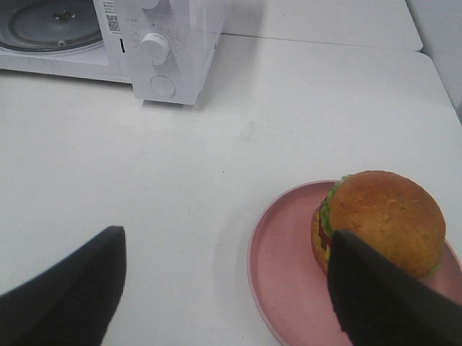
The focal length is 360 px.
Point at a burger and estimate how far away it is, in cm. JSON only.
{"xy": [379, 224], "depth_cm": 28.5}
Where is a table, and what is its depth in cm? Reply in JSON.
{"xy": [217, 159], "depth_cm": 47.9}
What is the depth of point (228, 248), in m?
0.392
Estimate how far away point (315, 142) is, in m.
0.506
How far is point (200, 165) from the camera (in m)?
0.472
